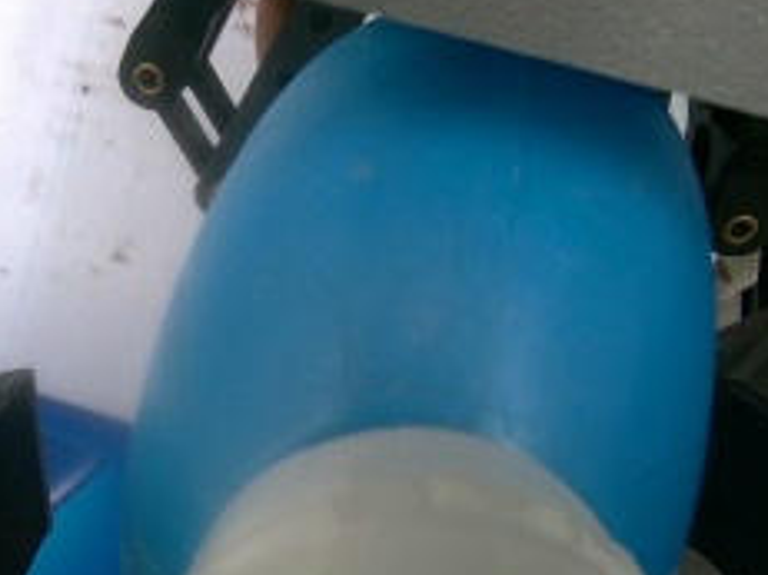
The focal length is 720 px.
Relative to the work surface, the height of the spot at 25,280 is 0.0 cm.
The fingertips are 22.9 cm off the work surface.
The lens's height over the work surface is 33.8 cm.
